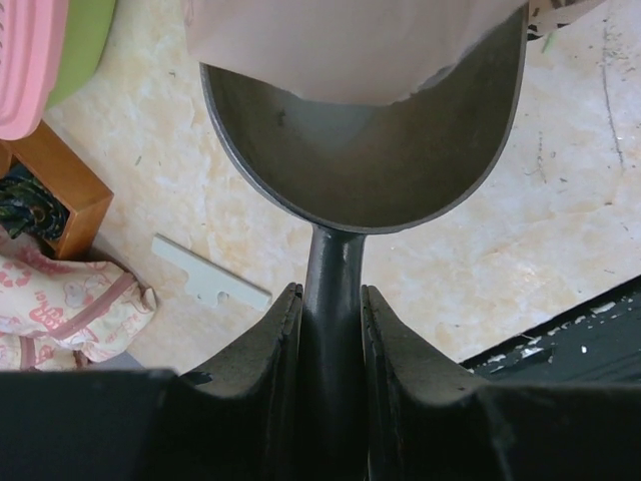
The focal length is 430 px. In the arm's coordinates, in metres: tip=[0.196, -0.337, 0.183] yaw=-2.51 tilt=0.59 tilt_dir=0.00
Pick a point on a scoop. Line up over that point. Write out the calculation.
Scoop: pixel (366, 169)
Going straight down, the gripper lands at: (459, 153)
Offset right in the image ~ 0.003 m
Offset up in the image ~ 0.041 m (measured parallel to the ground, though from here the point appears below the landing spot)
Image right, in the arm's axes = (cos(yaw), sin(yaw)) = (cos(-2.51), sin(-2.51)) = (-0.807, -0.590)
Image up, in the arm's axes = (-sin(yaw), cos(yaw)) = (0.590, -0.807)
Move = offset right * image right + offset up * image up = 0.003 * (-0.807, -0.590) + 0.041 * (0.590, -0.807) = (0.022, -0.035) m
Target = tip + move = (0.196, -0.337) + (0.022, -0.035) = (0.218, -0.372) m
Length of the move = sqrt(0.022**2 + (-0.035)**2) = 0.041 m
Lined up before moving (within 0.02 m)? 0.041 >= 0.02, so no
